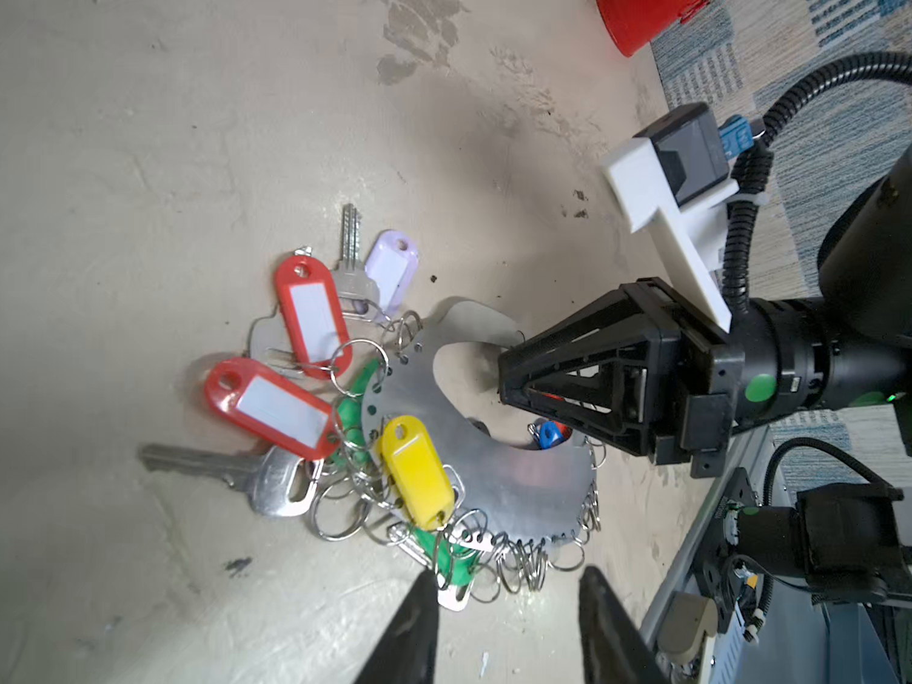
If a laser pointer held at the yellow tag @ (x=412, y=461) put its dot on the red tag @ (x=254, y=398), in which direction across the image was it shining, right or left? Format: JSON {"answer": "left"}
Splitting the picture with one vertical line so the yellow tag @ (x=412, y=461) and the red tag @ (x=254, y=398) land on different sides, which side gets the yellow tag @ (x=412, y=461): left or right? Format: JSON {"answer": "right"}
